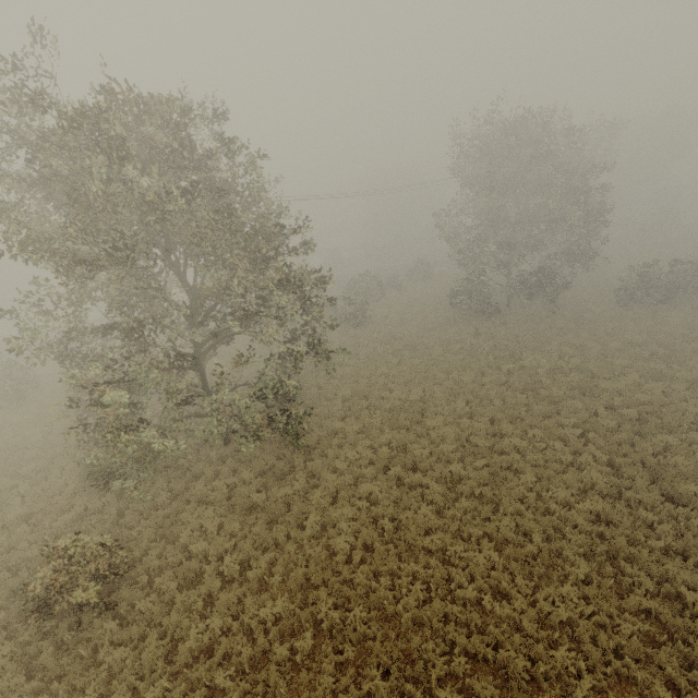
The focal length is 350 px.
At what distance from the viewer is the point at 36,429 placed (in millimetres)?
19000

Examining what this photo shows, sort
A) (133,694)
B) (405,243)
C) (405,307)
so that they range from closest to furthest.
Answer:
(133,694) → (405,307) → (405,243)

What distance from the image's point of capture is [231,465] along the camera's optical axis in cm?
1502

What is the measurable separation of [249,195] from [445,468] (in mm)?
13124

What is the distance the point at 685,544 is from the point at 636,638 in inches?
142

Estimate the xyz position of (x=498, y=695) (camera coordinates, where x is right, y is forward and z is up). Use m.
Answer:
(3.23, 7.51, -7.45)

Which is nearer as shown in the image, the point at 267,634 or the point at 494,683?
the point at 494,683

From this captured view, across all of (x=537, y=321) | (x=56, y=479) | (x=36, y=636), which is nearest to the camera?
(x=36, y=636)

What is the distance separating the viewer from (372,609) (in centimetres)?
927

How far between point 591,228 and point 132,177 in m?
26.7

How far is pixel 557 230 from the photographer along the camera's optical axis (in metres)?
24.9

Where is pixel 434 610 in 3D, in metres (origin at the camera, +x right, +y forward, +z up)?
(2.18, 8.89, -6.65)

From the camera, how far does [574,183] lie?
23.2 m

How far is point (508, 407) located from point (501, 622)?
9.90m

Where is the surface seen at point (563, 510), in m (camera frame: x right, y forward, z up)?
(6.79, 11.06, -5.13)

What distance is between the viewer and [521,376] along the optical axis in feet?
62.0

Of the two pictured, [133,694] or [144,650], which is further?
[144,650]

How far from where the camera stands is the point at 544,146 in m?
22.9

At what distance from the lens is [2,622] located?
9727 mm

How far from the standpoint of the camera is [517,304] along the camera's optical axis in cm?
3050

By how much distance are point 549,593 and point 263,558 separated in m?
8.00

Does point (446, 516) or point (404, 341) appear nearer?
point (446, 516)

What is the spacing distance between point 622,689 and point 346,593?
20.3ft
